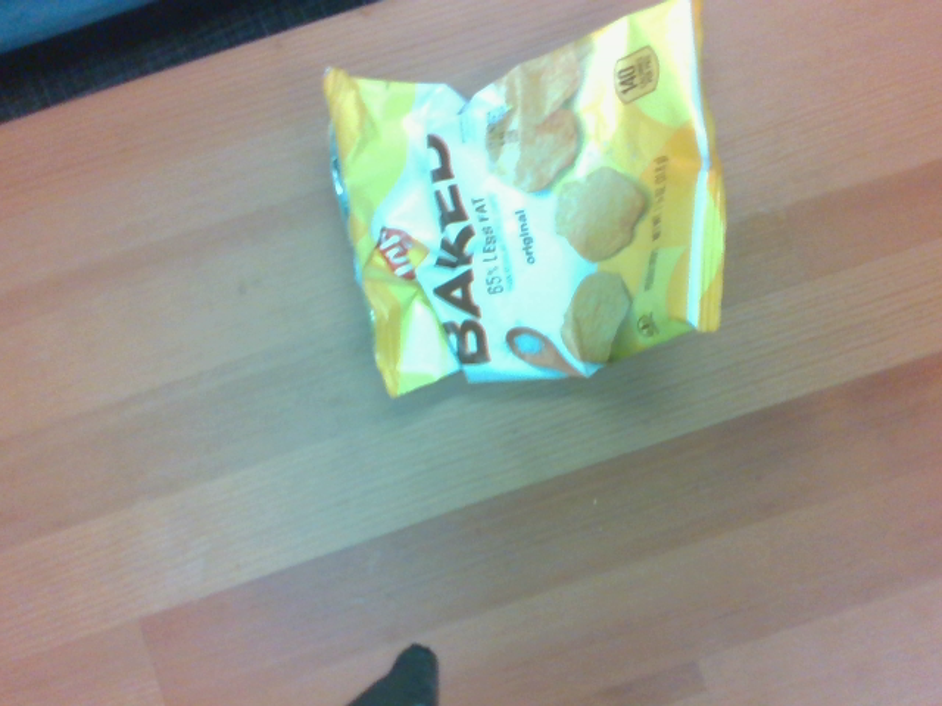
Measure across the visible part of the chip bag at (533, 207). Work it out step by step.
Actual size: about 14.0 cm
Edge pixels: (353, 244), (719, 169)
Size in the image = sqrt((719 - 353)^2 + (244 - 169)^2) = 374 px
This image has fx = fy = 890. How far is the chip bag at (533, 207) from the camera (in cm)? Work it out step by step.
Depth = focal length * actual size / size in the image = 890 * 14.0 / 374 = 33.3 cm
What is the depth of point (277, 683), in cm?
37.3
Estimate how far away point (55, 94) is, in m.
0.883
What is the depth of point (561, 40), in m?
0.385
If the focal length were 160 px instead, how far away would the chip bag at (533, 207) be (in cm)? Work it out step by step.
Depth = focal length * actual size / size in the image = 160 * 14.0 / 374 = 6.0 cm
